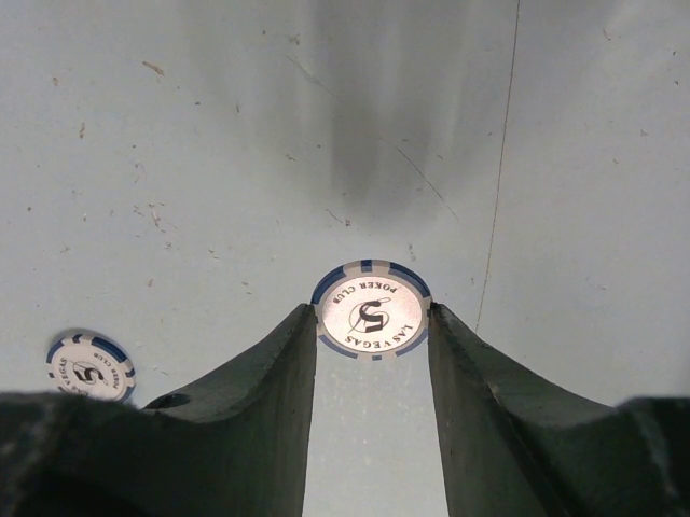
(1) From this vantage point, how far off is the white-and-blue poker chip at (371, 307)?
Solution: 149 mm
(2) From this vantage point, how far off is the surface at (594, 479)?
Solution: 41 mm
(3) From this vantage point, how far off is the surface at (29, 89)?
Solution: 169 mm
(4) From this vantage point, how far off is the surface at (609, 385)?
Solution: 191 mm
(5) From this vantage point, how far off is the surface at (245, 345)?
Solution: 205 mm
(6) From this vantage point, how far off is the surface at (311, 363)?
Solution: 124 mm
